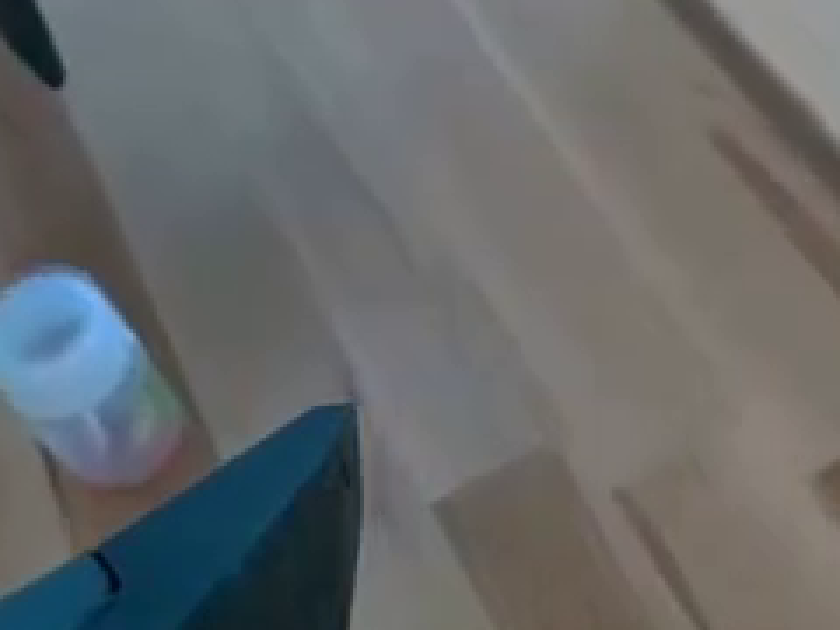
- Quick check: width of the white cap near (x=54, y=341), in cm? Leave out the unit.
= 3.1
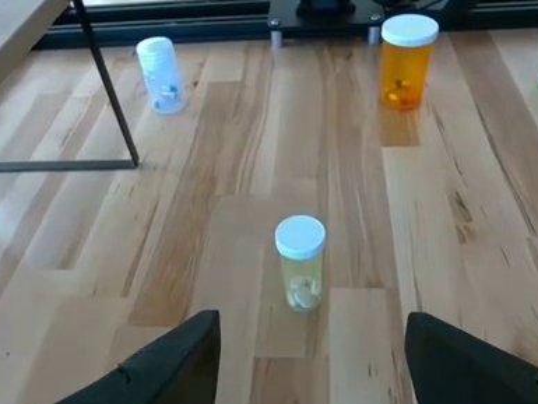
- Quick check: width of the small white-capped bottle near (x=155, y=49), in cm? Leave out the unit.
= 3.2
